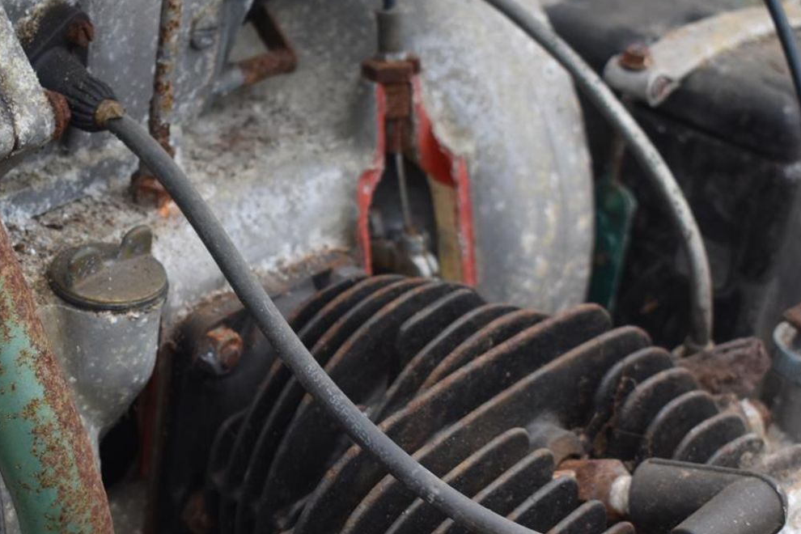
Lengthwise, the oil filler cap at column 112, row 273 comes in at around 1.6 inches.
The segment joining the metal bracket at column 708, row 47 and the black rubber cable at column 352, row 415 has a length of 14.6 inches.
Between the black rubber cable at column 352, row 415 and the metal bracket at column 708, row 47, the greater distance from the camera belongs to the metal bracket.
